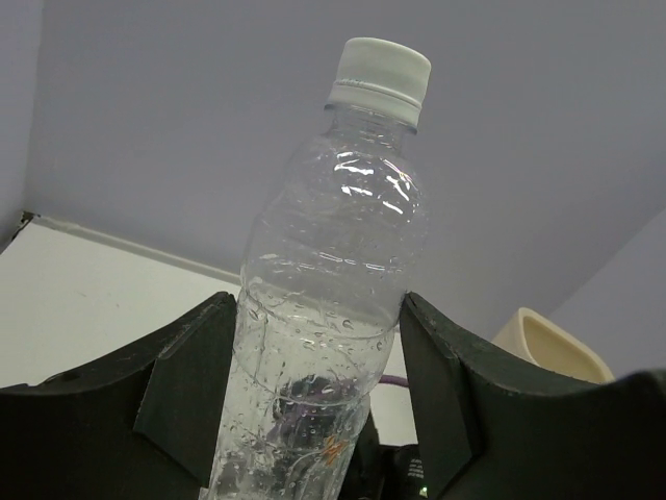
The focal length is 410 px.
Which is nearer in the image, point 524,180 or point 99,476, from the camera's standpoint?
point 99,476

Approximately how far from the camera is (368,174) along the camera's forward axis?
12.3cm

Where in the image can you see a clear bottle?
(343,230)

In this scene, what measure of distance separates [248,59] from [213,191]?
0.784 ft

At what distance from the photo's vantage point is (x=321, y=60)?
630 mm

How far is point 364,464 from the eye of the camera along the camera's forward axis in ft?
1.007

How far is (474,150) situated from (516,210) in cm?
18.4

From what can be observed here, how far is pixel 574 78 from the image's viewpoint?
69.0 centimetres

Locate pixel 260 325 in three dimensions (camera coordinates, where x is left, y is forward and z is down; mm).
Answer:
(23, 125, 21)

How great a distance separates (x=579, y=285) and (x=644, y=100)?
453 mm

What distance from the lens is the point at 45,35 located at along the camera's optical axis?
570 millimetres

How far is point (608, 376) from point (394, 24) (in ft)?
2.299

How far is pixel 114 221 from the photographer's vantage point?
2.495 feet

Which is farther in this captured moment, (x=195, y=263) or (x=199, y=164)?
(x=195, y=263)

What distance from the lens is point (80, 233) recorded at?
29.06 inches

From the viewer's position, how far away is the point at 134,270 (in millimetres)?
733

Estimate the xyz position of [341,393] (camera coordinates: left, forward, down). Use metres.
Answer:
(-0.002, 0.139, 0.047)

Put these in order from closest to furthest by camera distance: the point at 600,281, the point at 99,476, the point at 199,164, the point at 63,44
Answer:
1. the point at 99,476
2. the point at 63,44
3. the point at 199,164
4. the point at 600,281
